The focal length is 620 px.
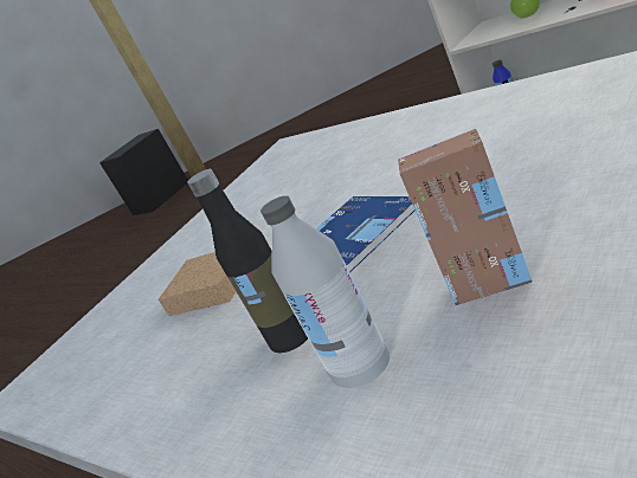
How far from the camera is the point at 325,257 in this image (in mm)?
577

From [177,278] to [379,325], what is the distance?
0.407 m

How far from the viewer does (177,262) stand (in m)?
1.146

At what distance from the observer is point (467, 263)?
2.138ft

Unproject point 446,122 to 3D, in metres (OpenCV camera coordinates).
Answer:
(0.231, -0.211, 1.151)

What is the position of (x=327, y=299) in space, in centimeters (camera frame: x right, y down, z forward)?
(0.8, 5.7, 58.6)

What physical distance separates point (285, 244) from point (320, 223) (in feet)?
1.452

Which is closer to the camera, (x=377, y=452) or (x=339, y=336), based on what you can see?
(x=377, y=452)

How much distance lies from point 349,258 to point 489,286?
0.224m

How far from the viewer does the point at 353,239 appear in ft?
2.900

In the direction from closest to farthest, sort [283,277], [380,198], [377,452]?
[377,452] → [283,277] → [380,198]

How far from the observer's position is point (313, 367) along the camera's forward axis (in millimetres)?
690

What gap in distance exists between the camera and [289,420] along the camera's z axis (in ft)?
2.065

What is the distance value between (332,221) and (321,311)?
1.276ft

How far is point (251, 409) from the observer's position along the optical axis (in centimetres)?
67.0

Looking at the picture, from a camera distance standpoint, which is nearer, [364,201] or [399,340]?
[399,340]

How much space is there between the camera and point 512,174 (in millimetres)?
876
